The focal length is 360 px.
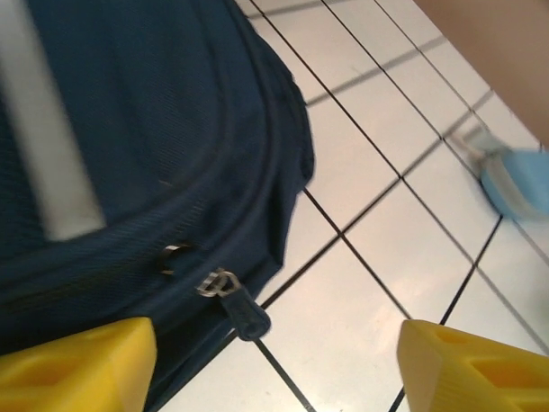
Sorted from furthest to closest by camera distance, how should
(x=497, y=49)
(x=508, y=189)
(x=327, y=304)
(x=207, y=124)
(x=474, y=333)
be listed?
(x=497, y=49) → (x=508, y=189) → (x=474, y=333) → (x=327, y=304) → (x=207, y=124)

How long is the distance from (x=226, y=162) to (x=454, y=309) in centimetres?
24.3

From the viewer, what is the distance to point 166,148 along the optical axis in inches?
3.82

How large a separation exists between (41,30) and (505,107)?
556mm

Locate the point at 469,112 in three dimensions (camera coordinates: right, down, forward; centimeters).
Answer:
(23.9, -11.4, 43.4)

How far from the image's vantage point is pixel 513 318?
0.988 feet

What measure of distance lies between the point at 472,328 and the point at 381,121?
0.196m

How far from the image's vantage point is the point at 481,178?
0.377 metres

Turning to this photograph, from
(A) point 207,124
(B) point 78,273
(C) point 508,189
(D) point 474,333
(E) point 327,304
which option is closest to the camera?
(B) point 78,273

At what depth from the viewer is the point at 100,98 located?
9.0 centimetres

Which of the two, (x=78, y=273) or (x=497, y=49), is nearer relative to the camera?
(x=78, y=273)

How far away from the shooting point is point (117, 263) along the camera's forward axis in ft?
0.279

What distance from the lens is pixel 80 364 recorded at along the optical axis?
0.068 metres

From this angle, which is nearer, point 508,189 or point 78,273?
point 78,273

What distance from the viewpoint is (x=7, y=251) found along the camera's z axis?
0.069 metres

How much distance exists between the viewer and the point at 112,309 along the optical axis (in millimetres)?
89

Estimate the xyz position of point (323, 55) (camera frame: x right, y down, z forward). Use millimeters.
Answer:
(48, -149, 351)

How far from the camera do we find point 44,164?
0.256ft

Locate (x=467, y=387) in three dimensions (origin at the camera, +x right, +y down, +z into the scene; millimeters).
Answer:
(34, 32, 63)

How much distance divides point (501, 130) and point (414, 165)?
0.204m

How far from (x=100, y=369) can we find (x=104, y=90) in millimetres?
67

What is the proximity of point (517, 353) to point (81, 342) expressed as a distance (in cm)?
9.0

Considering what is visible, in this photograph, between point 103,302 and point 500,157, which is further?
point 500,157
